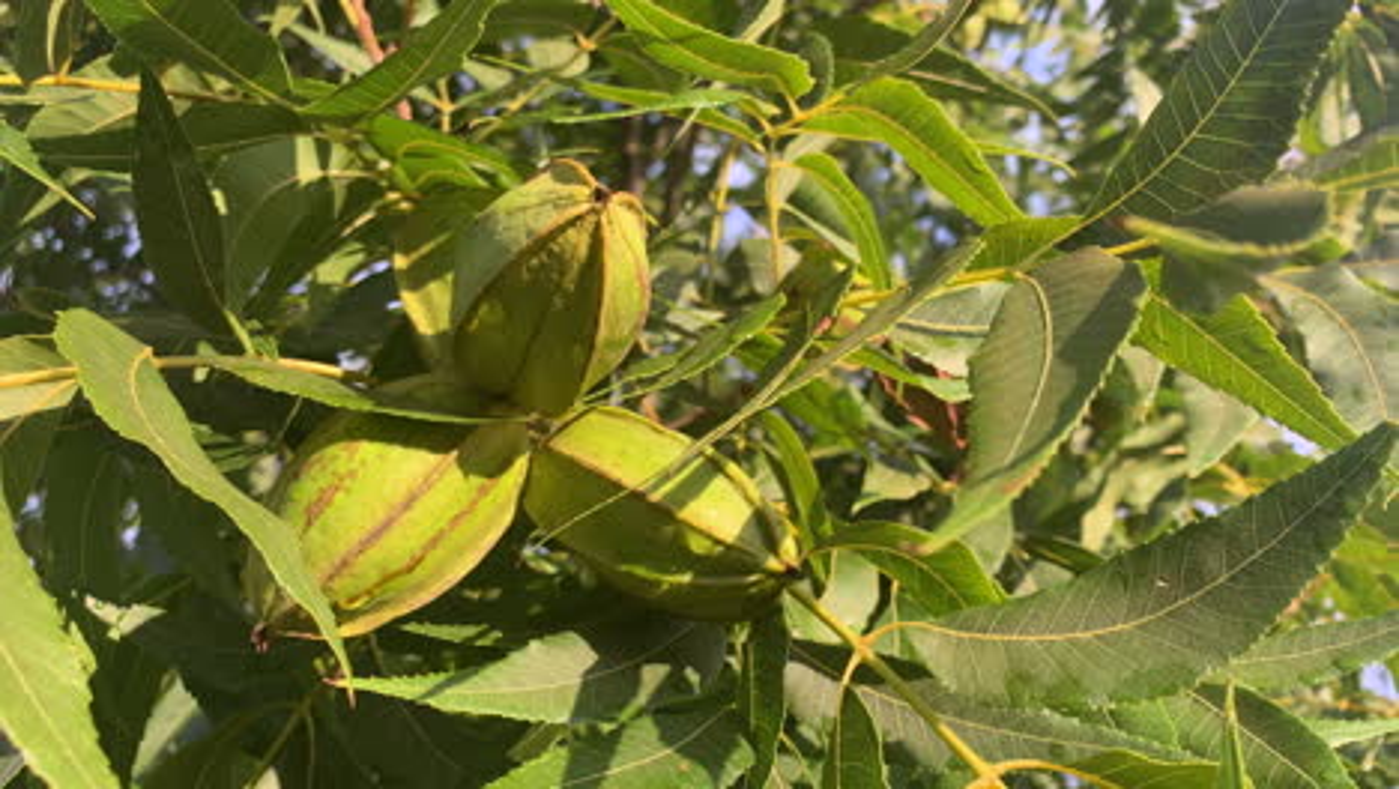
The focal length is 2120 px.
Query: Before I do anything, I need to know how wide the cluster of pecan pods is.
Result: 7.3 centimetres
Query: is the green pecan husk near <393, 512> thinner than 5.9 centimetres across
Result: yes
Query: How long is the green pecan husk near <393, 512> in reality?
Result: 4.9 centimetres
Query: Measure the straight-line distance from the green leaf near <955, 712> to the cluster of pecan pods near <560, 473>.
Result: 7.4 centimetres
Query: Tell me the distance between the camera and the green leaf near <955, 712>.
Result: 34.2 centimetres
